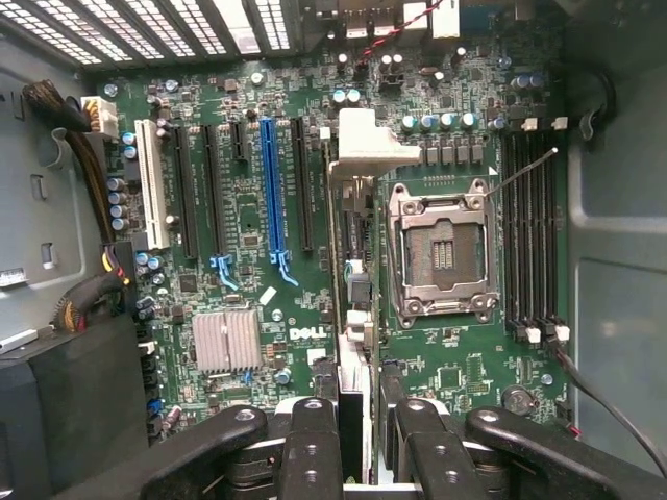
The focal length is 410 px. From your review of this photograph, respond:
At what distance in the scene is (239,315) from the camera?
0.28 metres

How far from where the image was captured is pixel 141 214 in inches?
11.28

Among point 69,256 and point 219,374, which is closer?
point 69,256

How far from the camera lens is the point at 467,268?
290 mm

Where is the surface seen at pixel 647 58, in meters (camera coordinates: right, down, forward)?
(0.168, -0.105, 0.217)

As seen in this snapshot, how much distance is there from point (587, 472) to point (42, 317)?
0.825 ft

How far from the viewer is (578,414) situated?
0.30 metres

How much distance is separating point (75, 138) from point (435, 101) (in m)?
0.23

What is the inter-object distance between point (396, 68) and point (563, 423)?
11.14 inches

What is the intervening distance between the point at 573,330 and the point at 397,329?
0.13 m

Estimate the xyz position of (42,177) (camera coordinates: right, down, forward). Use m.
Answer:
(-0.165, -0.044, 0.230)

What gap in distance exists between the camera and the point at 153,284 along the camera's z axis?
291 millimetres

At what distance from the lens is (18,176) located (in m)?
0.21

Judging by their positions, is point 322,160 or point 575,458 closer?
point 575,458

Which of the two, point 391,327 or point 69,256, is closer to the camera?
point 69,256

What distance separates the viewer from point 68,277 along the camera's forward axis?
0.25m

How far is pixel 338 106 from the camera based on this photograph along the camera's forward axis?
28.1 cm
